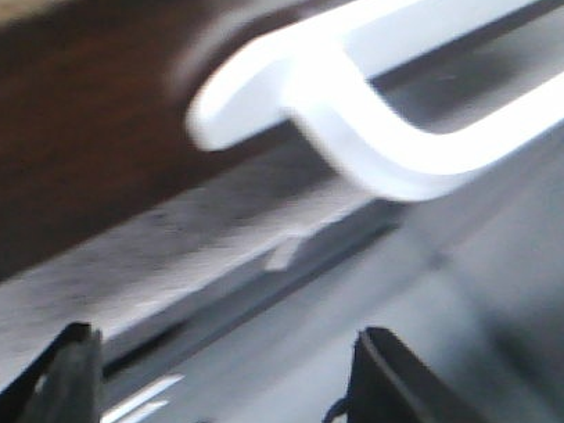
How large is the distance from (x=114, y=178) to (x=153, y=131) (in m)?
0.02

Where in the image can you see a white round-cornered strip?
[385,137]

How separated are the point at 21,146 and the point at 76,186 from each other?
0.069 ft

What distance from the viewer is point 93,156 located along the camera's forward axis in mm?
135

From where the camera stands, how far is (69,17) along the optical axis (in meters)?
0.11

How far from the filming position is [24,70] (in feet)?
0.38

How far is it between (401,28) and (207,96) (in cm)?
4.5

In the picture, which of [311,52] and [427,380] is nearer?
[427,380]

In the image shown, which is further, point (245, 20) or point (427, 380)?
point (245, 20)

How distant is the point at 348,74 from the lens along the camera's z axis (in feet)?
0.39

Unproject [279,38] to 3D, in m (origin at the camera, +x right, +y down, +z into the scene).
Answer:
(0.000, -0.029, 0.113)

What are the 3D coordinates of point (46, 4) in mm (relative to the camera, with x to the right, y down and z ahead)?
(-39, -35, 111)

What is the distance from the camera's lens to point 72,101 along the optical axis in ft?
0.40

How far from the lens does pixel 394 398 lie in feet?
0.31

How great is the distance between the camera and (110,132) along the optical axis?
132 millimetres

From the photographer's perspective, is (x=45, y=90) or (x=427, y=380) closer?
(x=427, y=380)

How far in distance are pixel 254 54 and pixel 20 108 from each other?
0.140ft

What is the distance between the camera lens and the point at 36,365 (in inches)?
3.65
